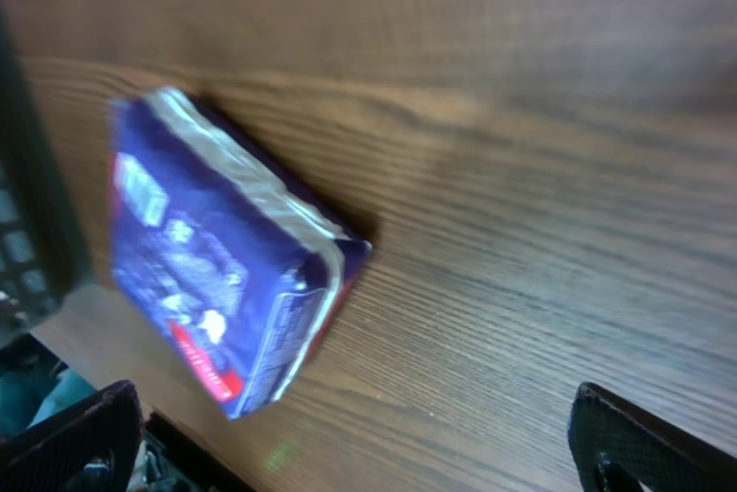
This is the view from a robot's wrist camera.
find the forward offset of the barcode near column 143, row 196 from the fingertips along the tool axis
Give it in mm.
118

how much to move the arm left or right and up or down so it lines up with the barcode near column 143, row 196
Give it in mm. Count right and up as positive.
(-96, +8)

